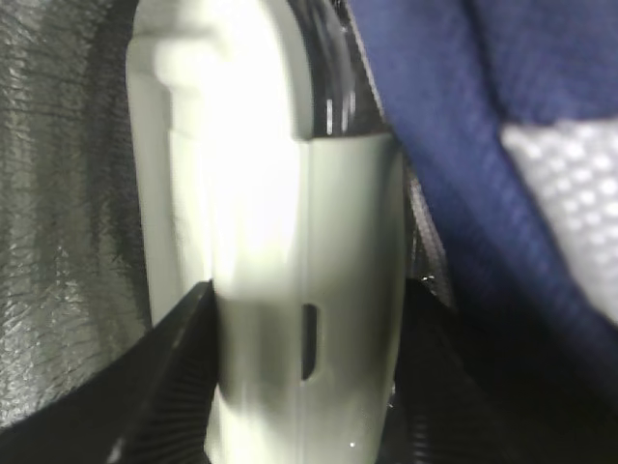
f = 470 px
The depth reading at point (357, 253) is 86mm.
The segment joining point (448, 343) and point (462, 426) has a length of 16mm.
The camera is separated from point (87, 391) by 73mm.
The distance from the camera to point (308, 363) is 93mm.
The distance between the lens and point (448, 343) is 87mm.
